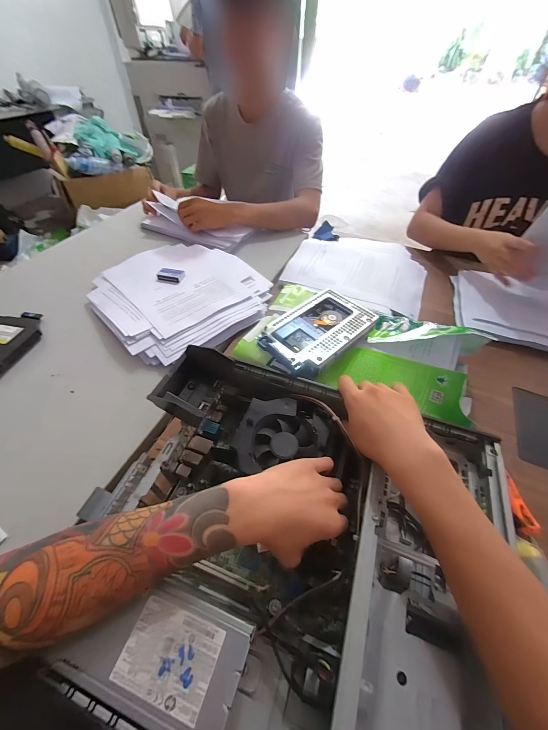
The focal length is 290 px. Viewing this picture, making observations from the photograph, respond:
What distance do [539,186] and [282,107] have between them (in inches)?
29.03

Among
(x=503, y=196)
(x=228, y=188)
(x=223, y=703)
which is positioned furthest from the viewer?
(x=228, y=188)

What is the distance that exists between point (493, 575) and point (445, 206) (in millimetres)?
907

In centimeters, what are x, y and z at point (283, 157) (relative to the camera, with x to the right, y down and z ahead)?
(3.1, -67.1, 92.9)

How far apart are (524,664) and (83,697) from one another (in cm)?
31.6

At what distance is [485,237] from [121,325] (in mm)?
801

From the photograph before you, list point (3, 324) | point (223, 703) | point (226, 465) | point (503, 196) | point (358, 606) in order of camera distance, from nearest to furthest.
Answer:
1. point (223, 703)
2. point (358, 606)
3. point (226, 465)
4. point (3, 324)
5. point (503, 196)

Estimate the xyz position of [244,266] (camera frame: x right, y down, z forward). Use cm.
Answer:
(-7.0, -23.8, 69.2)

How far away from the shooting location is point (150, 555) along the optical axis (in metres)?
0.227

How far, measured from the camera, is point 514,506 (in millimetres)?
368

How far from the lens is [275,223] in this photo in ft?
2.761

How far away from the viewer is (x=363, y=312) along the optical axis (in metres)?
0.480

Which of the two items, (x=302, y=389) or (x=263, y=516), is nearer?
(x=263, y=516)

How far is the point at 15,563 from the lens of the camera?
8.46 inches

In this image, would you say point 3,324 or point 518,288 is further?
point 518,288

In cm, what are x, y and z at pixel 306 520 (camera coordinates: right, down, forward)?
(3.0, 14.5, 26.9)

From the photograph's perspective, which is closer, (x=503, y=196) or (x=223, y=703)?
(x=223, y=703)

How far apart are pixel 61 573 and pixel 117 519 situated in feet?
0.148

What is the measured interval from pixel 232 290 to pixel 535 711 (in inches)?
24.90

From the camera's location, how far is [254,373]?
1.340 ft

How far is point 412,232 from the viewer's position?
847 mm

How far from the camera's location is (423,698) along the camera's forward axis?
231 millimetres

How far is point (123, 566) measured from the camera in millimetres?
220
